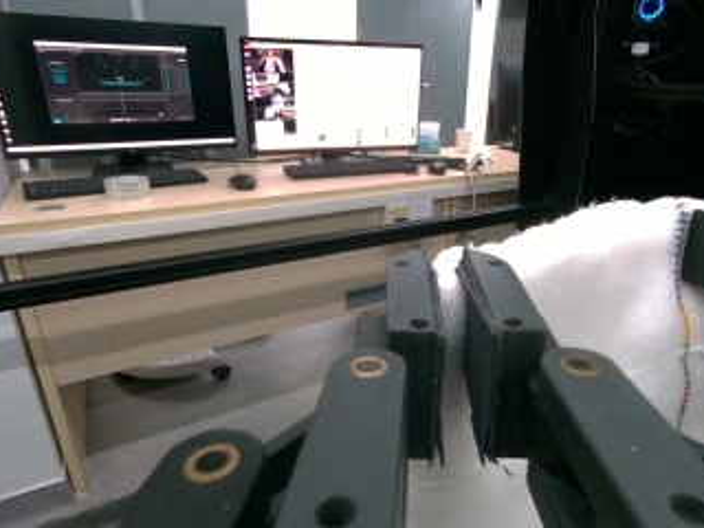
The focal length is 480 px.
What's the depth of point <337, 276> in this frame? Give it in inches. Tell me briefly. The depth of point <337, 276> is 58.1 in.
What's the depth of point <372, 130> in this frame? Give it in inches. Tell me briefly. The depth of point <372, 130> is 66.3 in.
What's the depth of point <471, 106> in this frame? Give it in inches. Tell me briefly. The depth of point <471, 106> is 193.5 in.
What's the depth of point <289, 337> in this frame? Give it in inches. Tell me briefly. The depth of point <289, 337> is 80.0 in.
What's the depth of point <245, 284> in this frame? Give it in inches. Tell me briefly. The depth of point <245, 284> is 53.5 in.
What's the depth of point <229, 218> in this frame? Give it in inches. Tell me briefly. The depth of point <229, 218> is 48.2 in.
